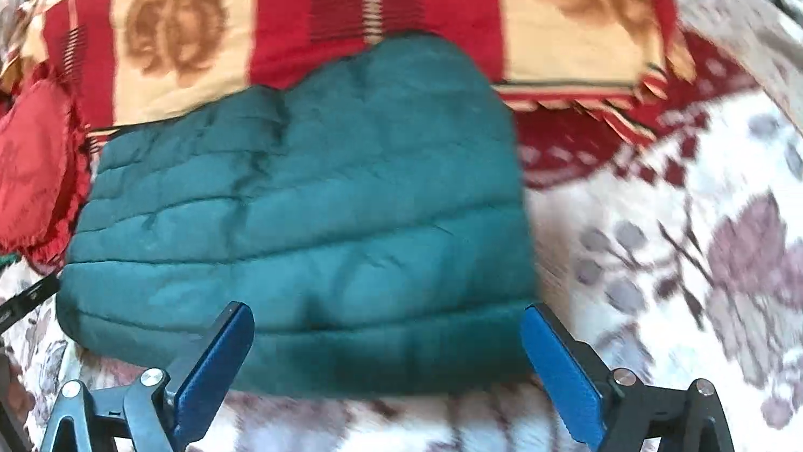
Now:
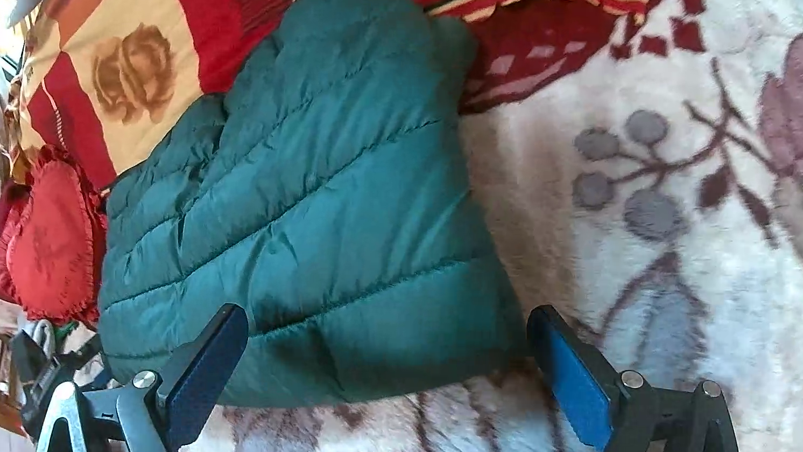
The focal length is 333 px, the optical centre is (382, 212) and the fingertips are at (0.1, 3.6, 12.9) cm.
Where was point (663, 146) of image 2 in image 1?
[637, 251]
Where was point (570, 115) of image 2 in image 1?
[577, 212]
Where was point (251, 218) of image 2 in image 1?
[345, 230]
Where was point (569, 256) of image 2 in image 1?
[566, 311]
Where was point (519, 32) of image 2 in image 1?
[545, 131]
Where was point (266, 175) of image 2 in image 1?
[367, 197]
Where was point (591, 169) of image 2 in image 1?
[587, 256]
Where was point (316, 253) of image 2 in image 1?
[420, 274]
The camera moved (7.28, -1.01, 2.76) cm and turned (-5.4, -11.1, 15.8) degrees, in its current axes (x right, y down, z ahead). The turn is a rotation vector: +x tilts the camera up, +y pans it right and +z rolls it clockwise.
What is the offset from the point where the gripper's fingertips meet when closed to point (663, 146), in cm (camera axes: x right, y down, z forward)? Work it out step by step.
Same point in image 1: (637, 251)
Lens distortion: too large to triangulate
Estimated depth ≈ 11.5 cm
Right of the camera ≈ 13.5 cm
Down from the camera ≈ -3.2 cm
From the fingertips = (right, down, depth) − fingertips = (13.5, -3.2, 11.5) − (0.1, 3.6, 12.9) = (13.4, -6.8, -1.4) cm
Between the fingers? no
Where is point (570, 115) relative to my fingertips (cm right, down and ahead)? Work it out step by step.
Same point in image 1: (577, 212)
Lens distortion: too large to triangulate
Estimated depth ≈ 15.5 cm
Right of the camera ≈ 10.2 cm
Down from the camera ≈ -5.3 cm
From the fingertips = (right, down, depth) − fingertips = (10.2, -5.3, 15.5) − (0.1, 3.6, 12.9) = (10.1, -8.9, 2.6) cm
Between the fingers? no
